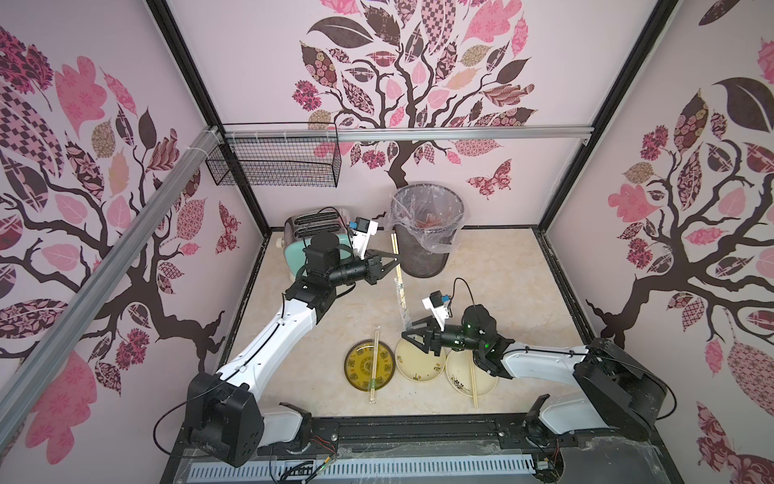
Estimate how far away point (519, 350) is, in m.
0.61
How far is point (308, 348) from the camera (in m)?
0.93
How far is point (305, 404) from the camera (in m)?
0.81
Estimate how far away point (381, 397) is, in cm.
81.8
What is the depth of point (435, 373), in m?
0.85
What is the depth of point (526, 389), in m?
0.83
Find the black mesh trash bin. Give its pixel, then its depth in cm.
(427, 218), 109.4 cm
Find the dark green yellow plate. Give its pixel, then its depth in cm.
(359, 359), 88.3 cm
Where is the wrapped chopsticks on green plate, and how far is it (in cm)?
(376, 347), 88.4 cm
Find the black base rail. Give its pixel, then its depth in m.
(405, 432), 0.766 m
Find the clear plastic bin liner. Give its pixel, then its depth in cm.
(433, 213), 107.0 cm
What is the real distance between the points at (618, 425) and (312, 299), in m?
0.55
